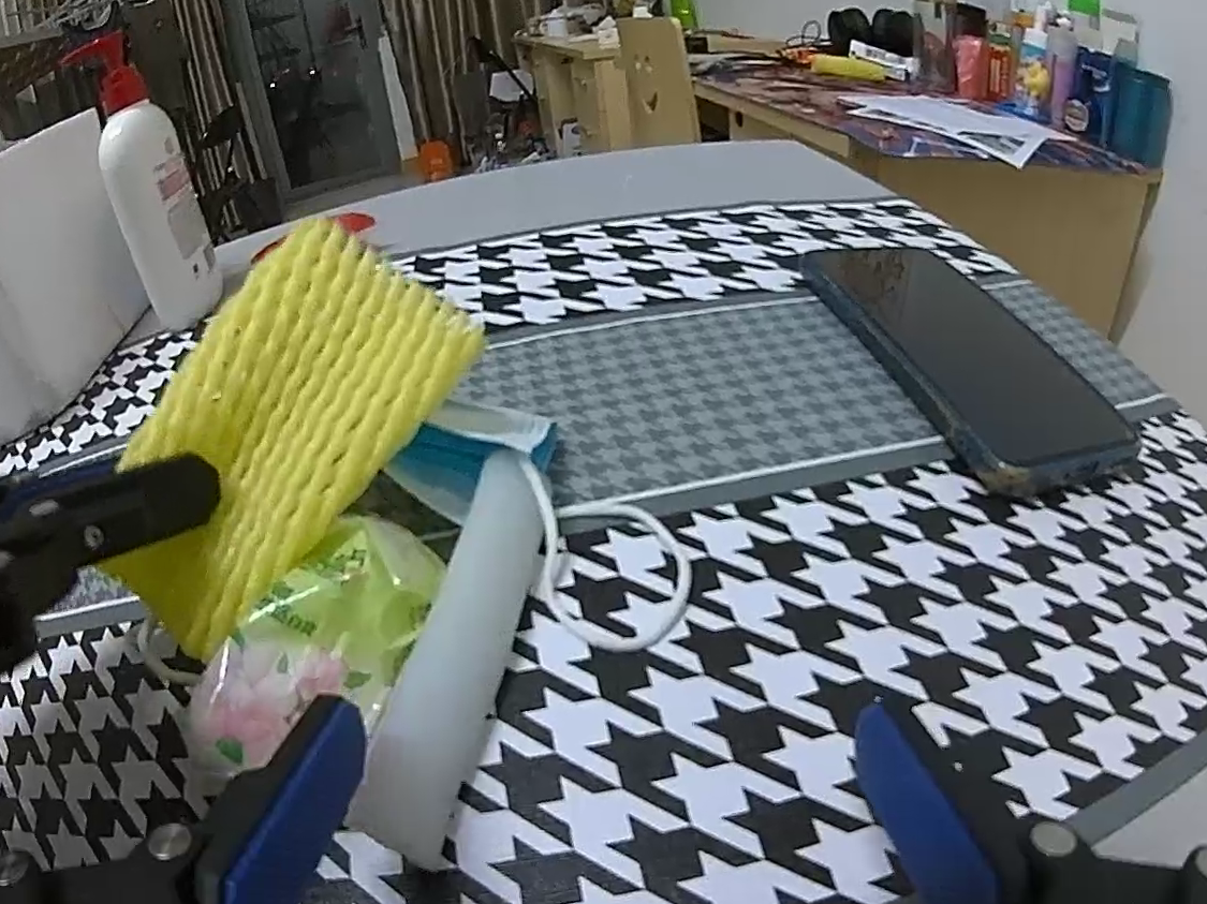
Looking from the camera, should the label 'the dark phone is on the right of the white foam tube' be rejected?
no
If this photo were rotated 180 degrees, which side of the dark phone would the white foam tube be on: left or right?
right
If you scatter-plot the objects' pixel coordinates on matplotlib's default y-up axes without inverting them, which of the dark phone or the white foam tube is plotted lower?
the dark phone
Scanning the photo from top to bottom, which of the dark phone or the white foam tube would you reach first?
the dark phone
